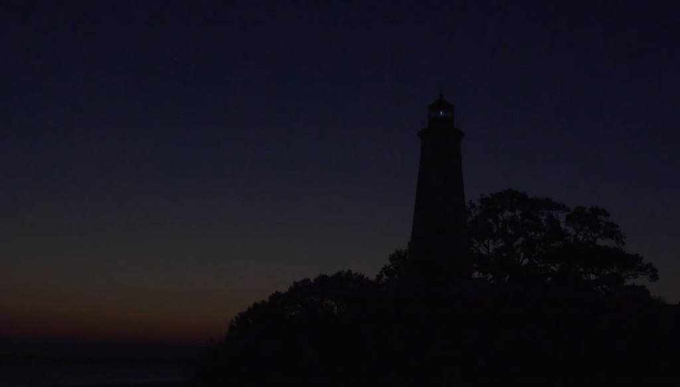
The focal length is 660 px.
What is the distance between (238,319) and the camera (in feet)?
91.5

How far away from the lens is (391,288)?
25500 mm

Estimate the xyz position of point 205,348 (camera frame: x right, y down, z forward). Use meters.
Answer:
(-5.05, 5.82, 24.86)

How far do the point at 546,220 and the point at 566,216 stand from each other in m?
1.22

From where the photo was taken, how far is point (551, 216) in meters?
35.9

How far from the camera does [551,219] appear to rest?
35781mm

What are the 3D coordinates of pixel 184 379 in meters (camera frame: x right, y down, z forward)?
(-6.72, 8.02, 28.53)

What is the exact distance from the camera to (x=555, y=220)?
118 feet

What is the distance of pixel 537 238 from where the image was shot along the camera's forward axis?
3534 centimetres

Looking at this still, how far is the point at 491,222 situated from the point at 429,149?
532 centimetres

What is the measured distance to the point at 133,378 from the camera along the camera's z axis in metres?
75.9

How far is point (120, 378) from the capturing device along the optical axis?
3115 inches

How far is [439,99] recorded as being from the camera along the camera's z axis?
38625mm

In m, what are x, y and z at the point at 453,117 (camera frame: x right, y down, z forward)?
(6.42, -4.30, 37.53)

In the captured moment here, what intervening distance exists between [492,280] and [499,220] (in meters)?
3.60
